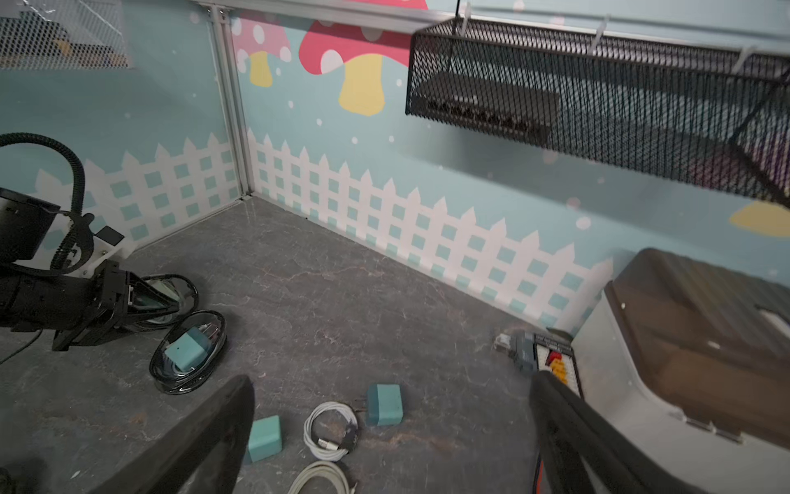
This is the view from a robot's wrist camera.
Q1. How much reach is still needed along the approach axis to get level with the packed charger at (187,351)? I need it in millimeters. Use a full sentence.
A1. The fingertips would draw even with the packed charger at (187,351) after a forward move of 210 millimeters.

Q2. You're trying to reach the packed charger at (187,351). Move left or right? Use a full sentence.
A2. Compared with the jaws, the packed charger at (187,351) is off to the left.

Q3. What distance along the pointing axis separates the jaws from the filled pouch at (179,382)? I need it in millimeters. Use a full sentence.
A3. The along-axis distance from the fingertips to the filled pouch at (179,382) works out to 174 millimeters.

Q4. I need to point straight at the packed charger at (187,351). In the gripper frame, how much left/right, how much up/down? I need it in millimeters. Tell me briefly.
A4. Shift 279 millimeters to the left and 210 millimeters down.

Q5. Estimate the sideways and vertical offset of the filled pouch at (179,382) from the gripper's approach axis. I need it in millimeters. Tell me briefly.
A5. Shift 268 millimeters to the left and 221 millimeters down.

